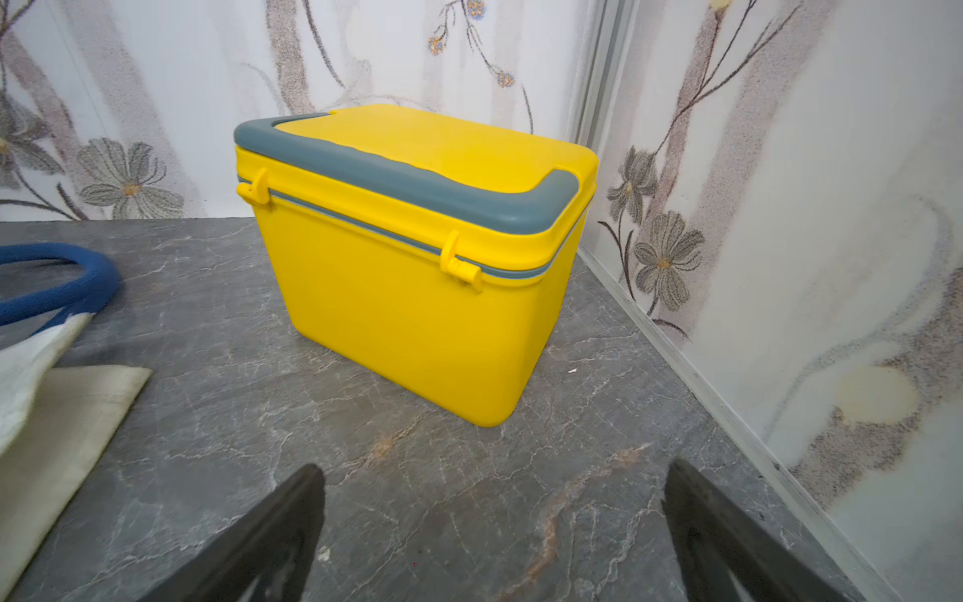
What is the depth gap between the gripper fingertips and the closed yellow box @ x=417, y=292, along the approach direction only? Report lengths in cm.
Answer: 11.5 centimeters forward.
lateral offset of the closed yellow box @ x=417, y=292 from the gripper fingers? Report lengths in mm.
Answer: Approximately 43 millimeters to the left.
